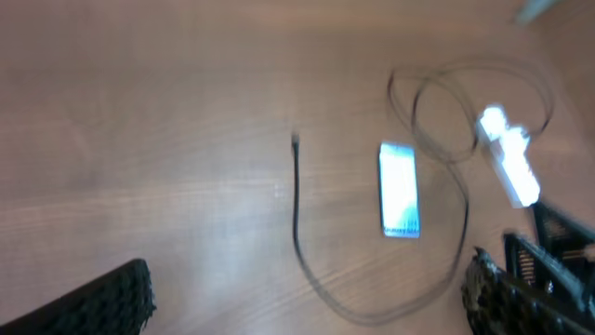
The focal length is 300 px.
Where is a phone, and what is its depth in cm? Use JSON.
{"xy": [400, 212], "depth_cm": 54.1}
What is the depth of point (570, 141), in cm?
77.1
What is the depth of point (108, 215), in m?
0.403
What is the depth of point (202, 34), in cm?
53.6
